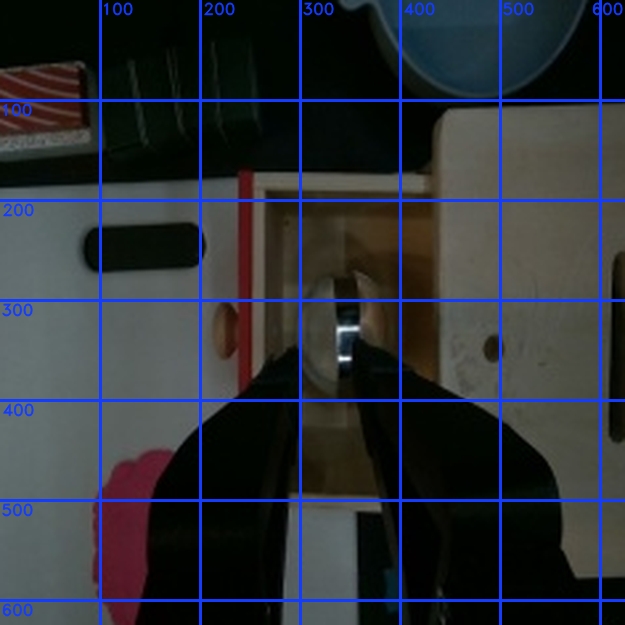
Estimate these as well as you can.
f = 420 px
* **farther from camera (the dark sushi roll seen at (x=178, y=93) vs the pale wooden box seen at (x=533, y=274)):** the dark sushi roll
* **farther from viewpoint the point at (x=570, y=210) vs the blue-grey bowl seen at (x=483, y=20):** the blue-grey bowl seen at (x=483, y=20)
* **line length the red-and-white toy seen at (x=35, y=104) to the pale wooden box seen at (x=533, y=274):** 27.4 centimeters
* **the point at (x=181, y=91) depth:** 23.4 centimeters
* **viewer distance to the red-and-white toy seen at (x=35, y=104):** 23.9 centimeters
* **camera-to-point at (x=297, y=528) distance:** 28.1 centimeters
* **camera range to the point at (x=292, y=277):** 26.8 centimeters
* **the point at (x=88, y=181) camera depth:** 27.1 centimeters
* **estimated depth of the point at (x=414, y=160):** 27.4 centimeters
